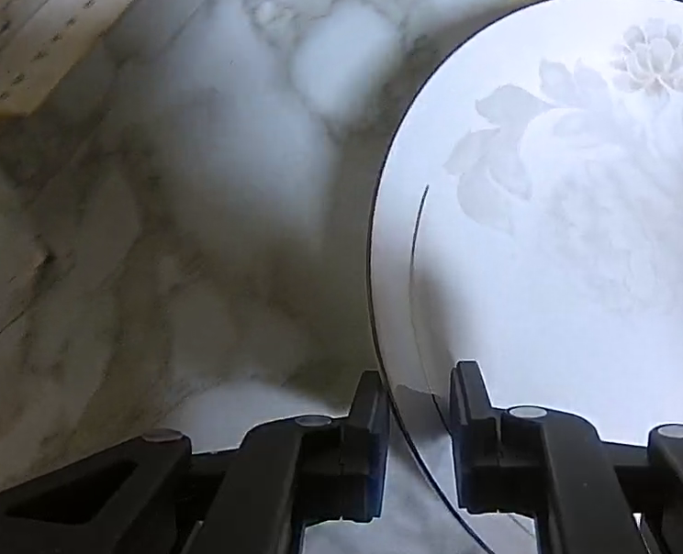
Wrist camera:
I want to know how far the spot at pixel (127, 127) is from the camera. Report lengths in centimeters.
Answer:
About 20.3cm.
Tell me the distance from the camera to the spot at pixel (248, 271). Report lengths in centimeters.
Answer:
About 19.9cm.
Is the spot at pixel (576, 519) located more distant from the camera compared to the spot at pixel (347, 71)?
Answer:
No.
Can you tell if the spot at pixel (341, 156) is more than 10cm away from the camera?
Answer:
Yes.
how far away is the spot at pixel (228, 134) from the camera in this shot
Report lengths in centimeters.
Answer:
About 21.2cm.
